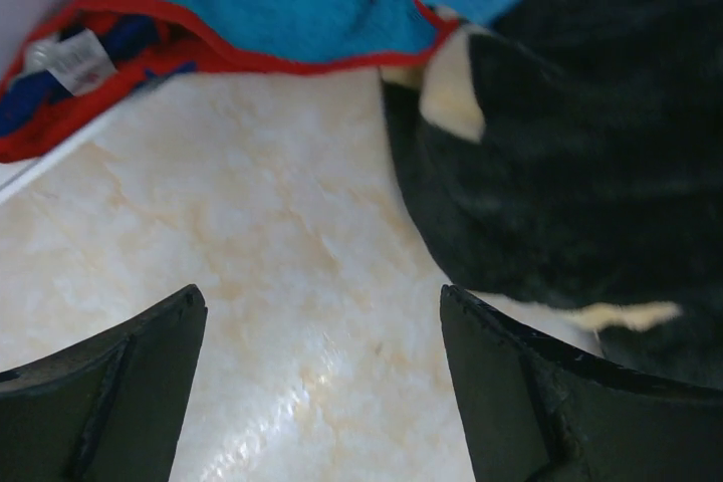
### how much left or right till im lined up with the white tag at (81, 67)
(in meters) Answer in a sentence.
To be in line with the white tag at (81, 67), the fingertips should slide 0.125 m to the left.

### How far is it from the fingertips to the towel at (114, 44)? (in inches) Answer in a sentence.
The distance separating the towel at (114, 44) from the fingertips is 7.2 in.

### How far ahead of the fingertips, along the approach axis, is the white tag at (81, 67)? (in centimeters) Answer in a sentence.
The gripper's remaining advance to be level with the white tag at (81, 67) is 13.1 cm.

